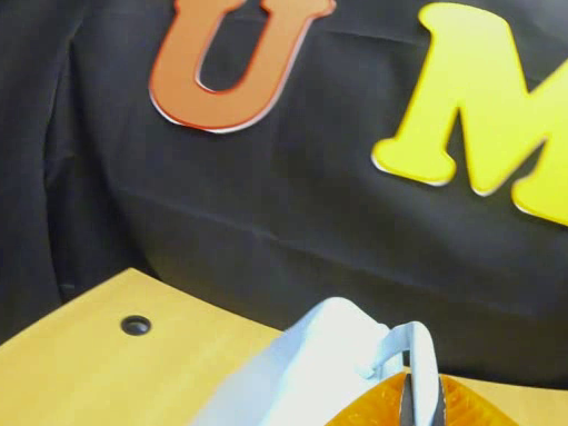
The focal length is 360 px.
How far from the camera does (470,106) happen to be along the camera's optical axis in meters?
0.378

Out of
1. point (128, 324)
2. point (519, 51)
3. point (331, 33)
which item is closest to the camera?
point (519, 51)

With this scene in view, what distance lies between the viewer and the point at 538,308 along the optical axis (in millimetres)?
399

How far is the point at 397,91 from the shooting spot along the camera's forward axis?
1.382ft

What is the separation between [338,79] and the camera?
45.1 cm

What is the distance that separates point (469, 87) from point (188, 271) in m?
0.557

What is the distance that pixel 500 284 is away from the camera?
413 millimetres

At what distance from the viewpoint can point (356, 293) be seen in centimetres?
50.9

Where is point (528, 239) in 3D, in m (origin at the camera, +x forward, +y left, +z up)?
(0.383, -0.315, -0.039)

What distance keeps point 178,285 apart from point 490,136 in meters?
0.597

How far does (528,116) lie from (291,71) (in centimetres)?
33.0

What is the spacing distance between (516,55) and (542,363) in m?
0.552

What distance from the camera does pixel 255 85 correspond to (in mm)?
500

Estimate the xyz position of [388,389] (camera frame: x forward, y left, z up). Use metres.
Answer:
(0.109, -0.032, -0.072)

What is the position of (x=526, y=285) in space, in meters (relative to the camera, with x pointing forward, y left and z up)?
(0.398, -0.327, -0.116)

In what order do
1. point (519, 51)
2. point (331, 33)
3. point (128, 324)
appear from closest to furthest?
point (519, 51)
point (331, 33)
point (128, 324)

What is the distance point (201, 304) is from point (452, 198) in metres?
0.483

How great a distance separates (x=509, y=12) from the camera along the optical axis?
327mm

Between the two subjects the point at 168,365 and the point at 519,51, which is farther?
the point at 168,365

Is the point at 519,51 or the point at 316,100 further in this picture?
the point at 316,100

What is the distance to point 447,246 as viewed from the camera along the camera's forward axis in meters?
0.431

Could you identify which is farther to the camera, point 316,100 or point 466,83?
point 316,100

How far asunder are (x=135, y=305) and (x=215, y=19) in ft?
1.808
